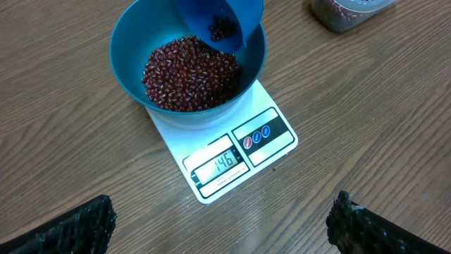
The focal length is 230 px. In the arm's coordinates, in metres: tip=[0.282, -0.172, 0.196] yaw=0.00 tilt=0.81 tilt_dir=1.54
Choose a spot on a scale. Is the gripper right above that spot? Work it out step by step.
Scale: pixel (223, 148)
Where the gripper would land: (220, 211)
Error right in the image: about 0.002 m
Error up in the image: about 0.076 m
Image right, in the arm's axes = (cos(yaw), sin(yaw)) = (cos(0.00), sin(0.00)) = (1.000, 0.000)
Image up, in the arm's axes = (-sin(yaw), cos(yaw)) = (0.000, 1.000)
Move = error right * image right + error up * image up = 0.002 * (1.000, 0.000) + 0.076 * (0.000, 1.000) = (0.002, 0.076) m
Target = tip + move = (0.282, -0.172) + (0.002, 0.076) = (0.284, -0.096) m
Distance to move = sqrt(0.002^2 + 0.076^2) = 0.076 m
Lined up (within 0.02 m)? 0.076 >= 0.02, so no
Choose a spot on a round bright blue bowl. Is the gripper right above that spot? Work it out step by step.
Round bright blue bowl: pixel (151, 25)
Where the gripper would land: (220, 211)
Error right in the image: about -0.092 m
Error up in the image: about 0.218 m
Image right, in the arm's axes = (cos(yaw), sin(yaw)) = (cos(0.00), sin(0.00)) = (1.000, 0.000)
Image up, in the arm's axes = (-sin(yaw), cos(yaw)) = (0.000, 1.000)
Move = error right * image right + error up * image up = -0.092 * (1.000, 0.000) + 0.218 * (0.000, 1.000) = (-0.092, 0.218) m
Target = tip + move = (0.282, -0.172) + (-0.092, 0.218) = (0.190, 0.046) m
Distance to move = sqrt((-0.092)^2 + 0.218^2) = 0.237 m
Lined up (within 0.02 m)? 0.237 >= 0.02, so no
